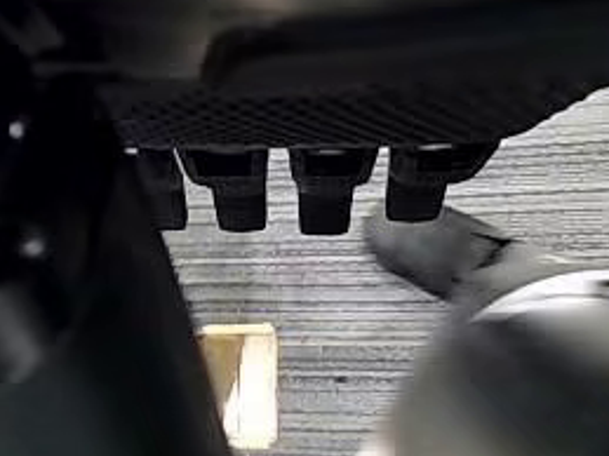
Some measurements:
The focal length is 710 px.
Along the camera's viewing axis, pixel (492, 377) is 5 in out.
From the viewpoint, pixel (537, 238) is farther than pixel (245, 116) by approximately 22 in.
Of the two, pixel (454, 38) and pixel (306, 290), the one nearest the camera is pixel (454, 38).
